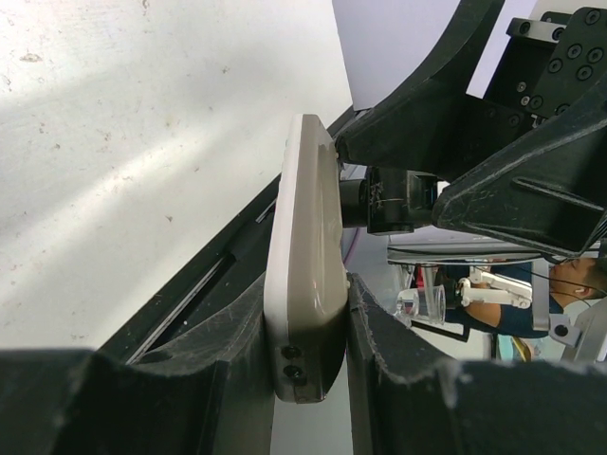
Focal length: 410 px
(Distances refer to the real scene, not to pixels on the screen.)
Between the spot at 208,133 and the spot at 329,130, the distance is 27.6 centimetres.
Measured from the camera, the spot at 462,122 is 23.0 centimetres away.
Of the two, the spot at 208,133 and the spot at 599,437, the one nearest the camera is the spot at 599,437.
From the lens, the spot at 396,106 is about 20.3 centimetres away.
The camera sees the spot at 577,137 at a depth of 14.7 centimetres.
Ranking the spot at 329,130 and the spot at 139,334 by depth, the farther comes out as the spot at 329,130.
Measured point to point, the spot at 139,334 and the spot at 462,122 are 24.5 centimetres apart.
As the crow flies, the spot at 599,437 to the spot at 396,106 is 19.2 centimetres.
